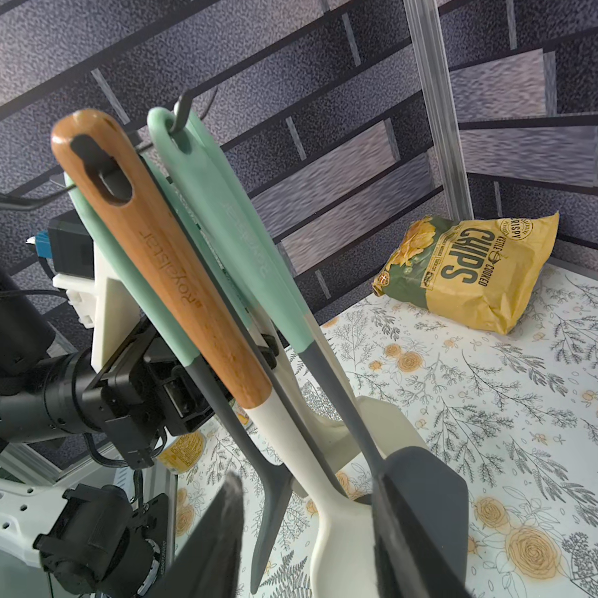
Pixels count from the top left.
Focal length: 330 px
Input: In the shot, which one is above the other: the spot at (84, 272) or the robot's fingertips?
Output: The spot at (84, 272).
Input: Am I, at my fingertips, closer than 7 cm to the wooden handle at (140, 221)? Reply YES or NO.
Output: NO.
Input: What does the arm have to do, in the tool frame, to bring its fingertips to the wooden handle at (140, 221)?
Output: Left: 5.6 cm, then up: 6.0 cm, then forward: 5.0 cm.
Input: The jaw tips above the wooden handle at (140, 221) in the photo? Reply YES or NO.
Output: NO.
